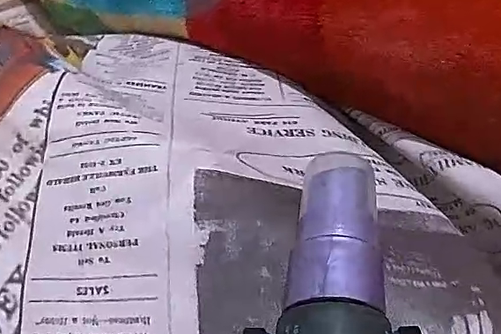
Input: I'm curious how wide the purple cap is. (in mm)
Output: The purple cap: about 19 millimeters.
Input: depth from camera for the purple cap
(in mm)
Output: Depth: 121 millimeters.
